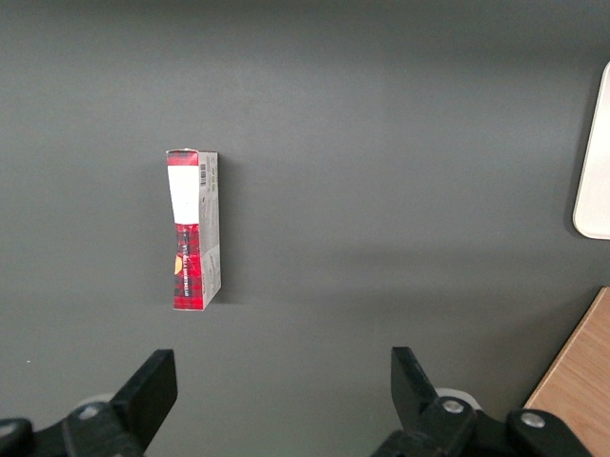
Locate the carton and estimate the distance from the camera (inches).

column 194, row 230, 17.7 inches

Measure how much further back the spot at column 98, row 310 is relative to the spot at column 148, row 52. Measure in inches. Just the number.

3.2

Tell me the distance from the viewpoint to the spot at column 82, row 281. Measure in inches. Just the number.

22.3

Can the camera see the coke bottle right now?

Nope.

